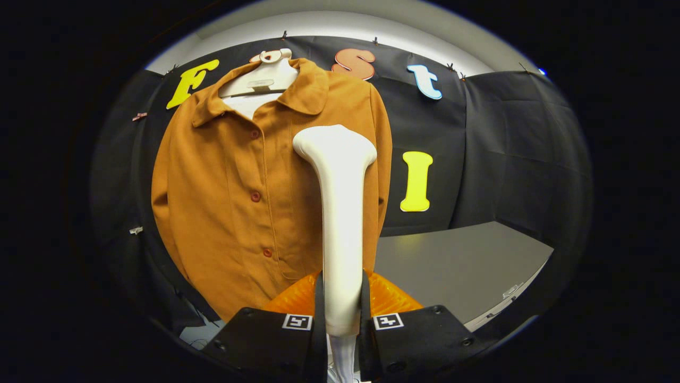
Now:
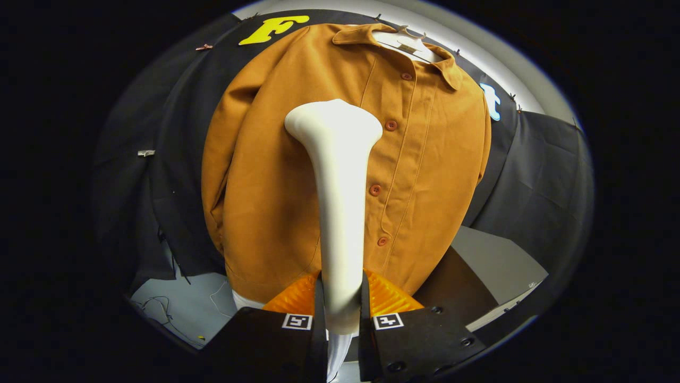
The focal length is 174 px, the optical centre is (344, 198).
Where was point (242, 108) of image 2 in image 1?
[166, 211]
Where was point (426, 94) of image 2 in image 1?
[281, 142]
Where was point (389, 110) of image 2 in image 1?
[249, 183]
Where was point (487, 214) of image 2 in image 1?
[466, 198]
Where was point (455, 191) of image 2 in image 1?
hidden
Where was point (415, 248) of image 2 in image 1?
hidden
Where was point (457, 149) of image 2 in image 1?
hidden
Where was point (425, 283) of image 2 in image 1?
hidden
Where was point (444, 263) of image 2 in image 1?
hidden
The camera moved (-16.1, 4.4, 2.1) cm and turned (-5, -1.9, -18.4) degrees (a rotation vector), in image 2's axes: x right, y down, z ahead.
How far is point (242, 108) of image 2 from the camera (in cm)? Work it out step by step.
Match in image 1: (166, 211)
Lens distortion: too large to triangulate
Estimated depth ≈ 16.0 cm
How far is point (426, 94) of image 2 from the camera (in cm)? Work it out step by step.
Match in image 1: (281, 142)
Lens distortion: too large to triangulate
Estimated depth ≈ 18.4 cm
